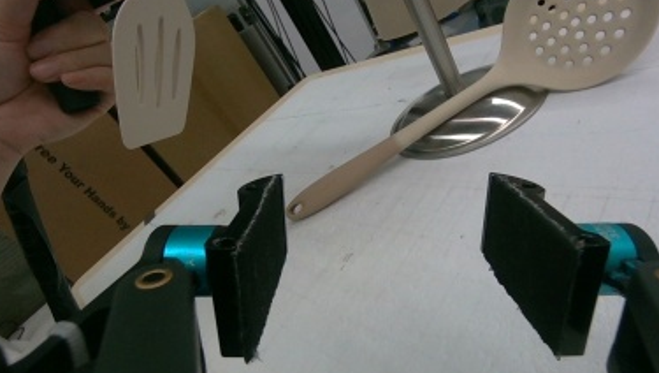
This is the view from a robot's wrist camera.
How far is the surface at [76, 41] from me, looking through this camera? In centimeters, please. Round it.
25 centimetres
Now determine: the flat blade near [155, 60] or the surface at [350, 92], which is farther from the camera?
The surface at [350, 92]
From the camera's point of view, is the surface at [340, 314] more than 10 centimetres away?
Yep
